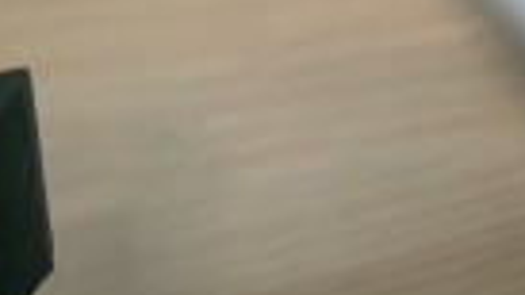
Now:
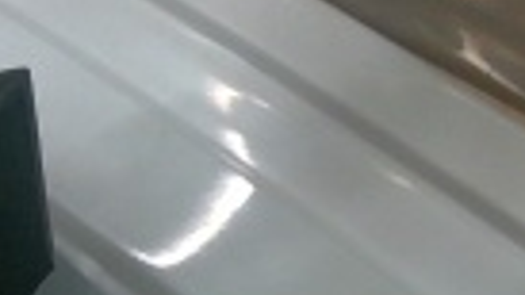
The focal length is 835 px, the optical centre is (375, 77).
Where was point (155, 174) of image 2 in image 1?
out of view
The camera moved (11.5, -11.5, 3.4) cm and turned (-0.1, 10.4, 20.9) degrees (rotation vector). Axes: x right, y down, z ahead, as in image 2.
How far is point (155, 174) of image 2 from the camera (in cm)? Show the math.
Same point in image 1: out of view, so can't triangulate
Depth ≈ 15.8 cm
